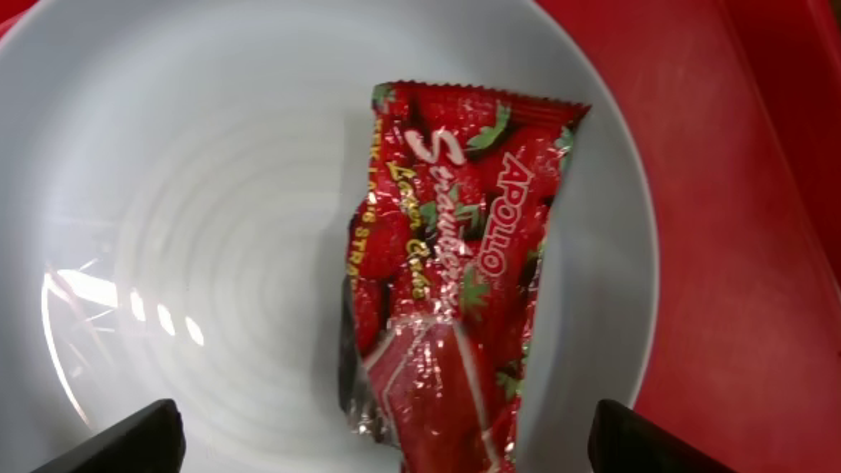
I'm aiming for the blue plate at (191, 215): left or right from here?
To grasp the blue plate at (191, 215), the jaws have to slide left.

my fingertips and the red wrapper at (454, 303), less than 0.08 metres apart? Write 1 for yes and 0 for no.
1

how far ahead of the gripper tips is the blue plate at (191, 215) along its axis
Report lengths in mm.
To be level with the blue plate at (191, 215), the gripper must still advance 50 millimetres.

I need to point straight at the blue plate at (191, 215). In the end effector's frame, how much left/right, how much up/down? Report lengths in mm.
The alignment correction needed for the blue plate at (191, 215) in the end effector's frame is 54 millimetres left and 26 millimetres up.

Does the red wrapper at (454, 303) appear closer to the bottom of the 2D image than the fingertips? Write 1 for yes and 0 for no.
0.

